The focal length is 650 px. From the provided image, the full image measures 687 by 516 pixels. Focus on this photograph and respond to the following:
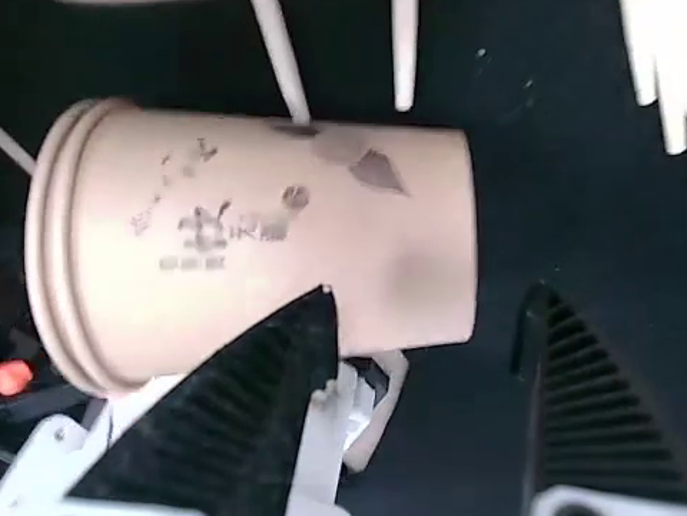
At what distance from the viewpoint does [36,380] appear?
0.778ft

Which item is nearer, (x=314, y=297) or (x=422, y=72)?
(x=314, y=297)

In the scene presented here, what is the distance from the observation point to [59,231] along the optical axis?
134 millimetres

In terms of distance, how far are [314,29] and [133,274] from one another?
7.2 cm

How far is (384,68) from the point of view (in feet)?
0.53

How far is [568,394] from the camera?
101mm

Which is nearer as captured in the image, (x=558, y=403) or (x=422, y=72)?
(x=558, y=403)

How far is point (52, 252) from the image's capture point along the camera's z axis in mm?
134

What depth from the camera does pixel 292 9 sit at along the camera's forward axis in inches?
6.14

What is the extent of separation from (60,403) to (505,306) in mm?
163

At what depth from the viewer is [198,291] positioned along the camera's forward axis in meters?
0.14

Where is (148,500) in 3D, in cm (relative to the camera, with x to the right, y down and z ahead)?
(-2.5, 3.1, 8.6)

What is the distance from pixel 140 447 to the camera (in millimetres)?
94

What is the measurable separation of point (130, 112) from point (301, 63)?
0.04 meters

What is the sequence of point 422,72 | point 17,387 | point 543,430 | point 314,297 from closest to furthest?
point 543,430 → point 314,297 → point 422,72 → point 17,387

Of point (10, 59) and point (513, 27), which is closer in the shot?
point (513, 27)

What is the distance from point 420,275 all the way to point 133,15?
0.323 ft

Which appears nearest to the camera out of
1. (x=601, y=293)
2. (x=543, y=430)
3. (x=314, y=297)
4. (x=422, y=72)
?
(x=543, y=430)

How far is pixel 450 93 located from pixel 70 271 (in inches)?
3.84

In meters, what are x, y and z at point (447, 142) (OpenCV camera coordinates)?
(0.024, -0.027, 0.151)

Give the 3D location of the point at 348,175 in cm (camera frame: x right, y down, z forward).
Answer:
(0.1, -1.8, 14.3)

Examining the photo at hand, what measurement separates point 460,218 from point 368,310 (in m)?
0.03

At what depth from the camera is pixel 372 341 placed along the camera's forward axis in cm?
15.2
